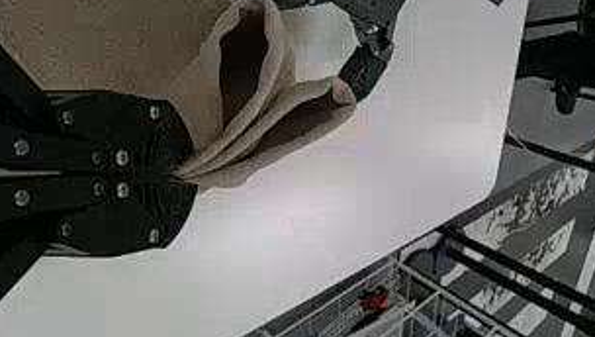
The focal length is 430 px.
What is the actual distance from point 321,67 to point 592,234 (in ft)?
16.985

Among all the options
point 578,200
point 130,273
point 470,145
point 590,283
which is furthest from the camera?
point 590,283

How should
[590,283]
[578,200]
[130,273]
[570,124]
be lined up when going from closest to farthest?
[130,273]
[570,124]
[578,200]
[590,283]

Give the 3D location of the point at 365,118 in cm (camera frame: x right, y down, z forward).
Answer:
(8.4, -6.2, 52.1)

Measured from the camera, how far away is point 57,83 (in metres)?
0.313

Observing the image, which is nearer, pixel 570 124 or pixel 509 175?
pixel 509 175

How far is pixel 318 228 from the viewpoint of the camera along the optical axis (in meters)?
0.536

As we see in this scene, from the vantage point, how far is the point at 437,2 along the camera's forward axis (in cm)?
53.2

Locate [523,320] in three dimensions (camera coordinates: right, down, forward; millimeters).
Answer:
(2179, 1467, 3882)

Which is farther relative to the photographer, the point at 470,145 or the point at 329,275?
the point at 470,145

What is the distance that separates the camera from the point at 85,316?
0.391 m

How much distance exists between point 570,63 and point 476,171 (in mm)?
1389

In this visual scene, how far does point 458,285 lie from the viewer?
2.687 meters

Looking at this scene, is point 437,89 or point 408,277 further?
point 408,277

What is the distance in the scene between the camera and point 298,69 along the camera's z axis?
0.440m

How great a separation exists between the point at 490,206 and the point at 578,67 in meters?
1.121

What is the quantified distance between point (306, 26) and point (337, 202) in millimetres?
221

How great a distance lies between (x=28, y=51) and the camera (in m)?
0.297

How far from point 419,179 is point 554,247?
387.2 cm

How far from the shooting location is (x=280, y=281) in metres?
0.526

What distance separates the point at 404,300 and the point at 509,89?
156.1 cm

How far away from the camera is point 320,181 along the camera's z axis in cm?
51.0

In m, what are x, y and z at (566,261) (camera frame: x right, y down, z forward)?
(2.781, 0.963, 4.120)
